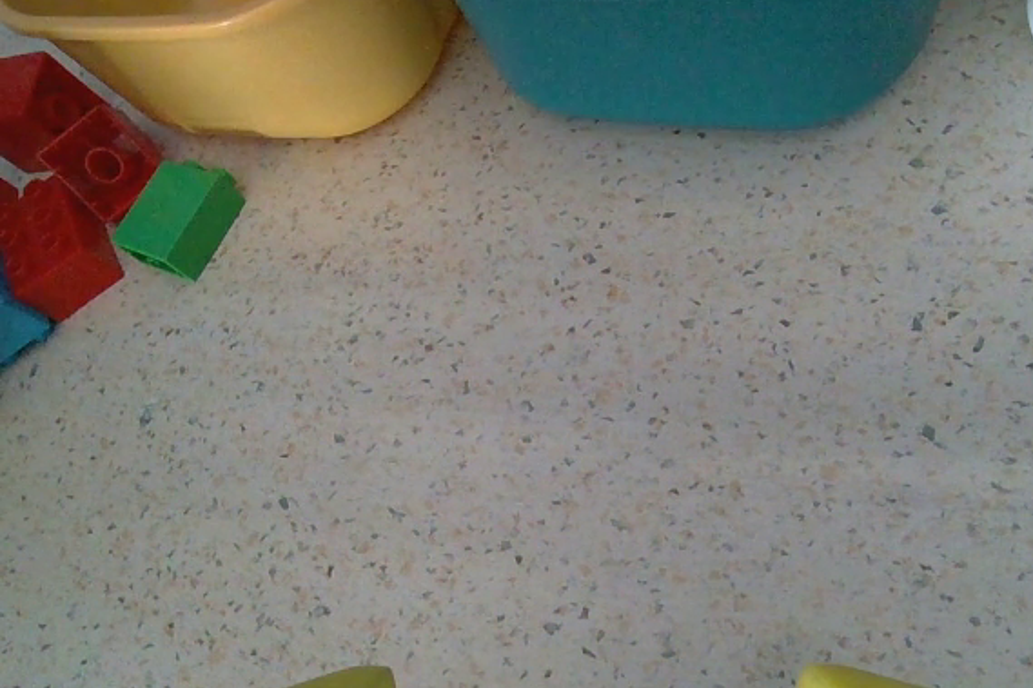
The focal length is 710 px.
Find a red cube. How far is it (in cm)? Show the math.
Pixel: (59, 253)
Edge pixels: (16, 202), (88, 302)
Size in pixels = √((88 − 16)² + (302 − 202)²) = 123 px
True size ≈ 4.9 cm
Distance from the camera = focal length × true size / size in pixels = 710 × 4.9 / 123 = 28.3 cm
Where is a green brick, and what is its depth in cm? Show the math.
Pixel: (187, 207)
Edge pixels: (149, 264), (213, 169)
Size in pixels = √((213 − 149)² + (264 − 169)²) = 115 px
True size ≈ 4.2 cm
Distance from the camera = focal length × true size / size in pixels = 710 × 4.2 / 115 = 25.9 cm
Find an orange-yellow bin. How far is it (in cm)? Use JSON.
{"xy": [267, 66], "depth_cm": 22.4}
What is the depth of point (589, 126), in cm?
24.2
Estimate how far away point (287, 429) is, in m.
0.233
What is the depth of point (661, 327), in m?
0.211
